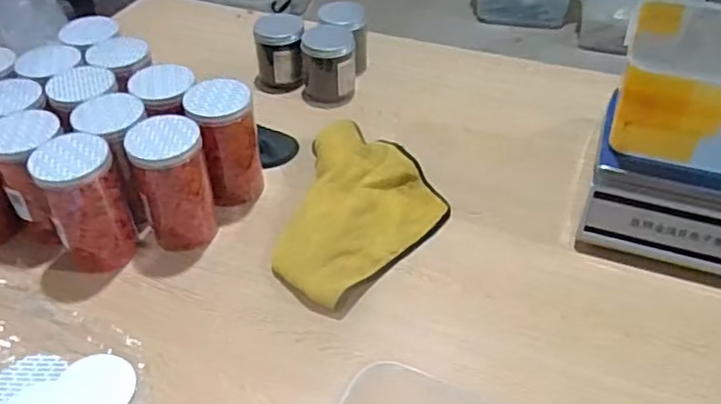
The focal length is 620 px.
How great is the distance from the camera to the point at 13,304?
0.696 metres

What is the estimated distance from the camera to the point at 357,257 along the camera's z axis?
0.743 meters

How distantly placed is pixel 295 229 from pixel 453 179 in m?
0.252

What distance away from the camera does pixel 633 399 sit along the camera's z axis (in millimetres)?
639

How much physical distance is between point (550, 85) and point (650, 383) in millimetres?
515

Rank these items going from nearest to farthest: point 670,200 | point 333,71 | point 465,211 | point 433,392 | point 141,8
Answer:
point 433,392, point 670,200, point 465,211, point 333,71, point 141,8

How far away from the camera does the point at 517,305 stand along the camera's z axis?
72.7 cm

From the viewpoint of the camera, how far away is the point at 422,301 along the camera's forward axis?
713 millimetres

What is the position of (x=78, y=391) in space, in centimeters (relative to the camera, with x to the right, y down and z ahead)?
(-28.6, 19.3, 63.2)

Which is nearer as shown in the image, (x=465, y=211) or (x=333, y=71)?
(x=465, y=211)

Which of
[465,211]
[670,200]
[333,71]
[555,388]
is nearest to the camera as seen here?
[555,388]

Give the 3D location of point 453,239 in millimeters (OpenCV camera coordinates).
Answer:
(117, 47, 786)

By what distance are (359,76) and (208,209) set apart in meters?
0.412

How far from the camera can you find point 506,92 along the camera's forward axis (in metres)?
1.005

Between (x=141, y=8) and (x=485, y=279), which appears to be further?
(x=141, y=8)

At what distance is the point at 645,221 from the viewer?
0.736 metres

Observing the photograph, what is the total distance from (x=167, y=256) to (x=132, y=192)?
0.303 ft

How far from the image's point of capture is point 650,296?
2.388 ft

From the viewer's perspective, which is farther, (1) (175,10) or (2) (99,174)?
(1) (175,10)

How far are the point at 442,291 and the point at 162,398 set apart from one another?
1.067 ft

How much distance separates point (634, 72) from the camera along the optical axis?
68.6 cm

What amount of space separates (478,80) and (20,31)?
4.991 ft

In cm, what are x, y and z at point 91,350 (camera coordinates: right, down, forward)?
(-28.8, 15.9, 66.7)
